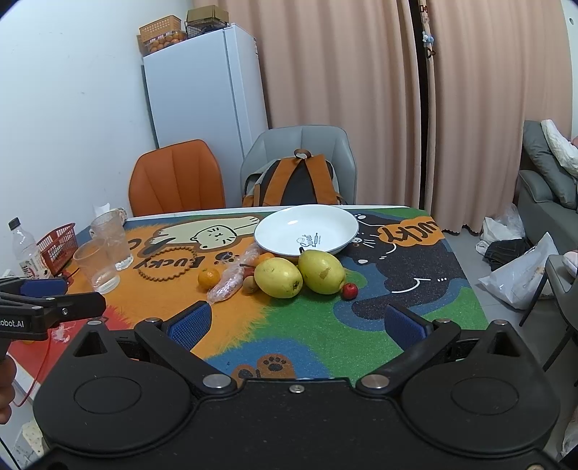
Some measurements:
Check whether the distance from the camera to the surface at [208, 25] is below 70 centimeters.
Nope
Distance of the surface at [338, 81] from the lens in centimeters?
Around 141.6 centimeters
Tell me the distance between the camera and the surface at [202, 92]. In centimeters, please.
Around 111.4 centimeters
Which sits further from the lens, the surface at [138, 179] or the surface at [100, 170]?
The surface at [138, 179]
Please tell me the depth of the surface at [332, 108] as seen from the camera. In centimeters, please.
Around 152.6 centimeters
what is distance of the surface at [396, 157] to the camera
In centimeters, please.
Around 160.2 centimeters
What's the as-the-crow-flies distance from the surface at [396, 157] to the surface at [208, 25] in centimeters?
Around 136.2 centimeters
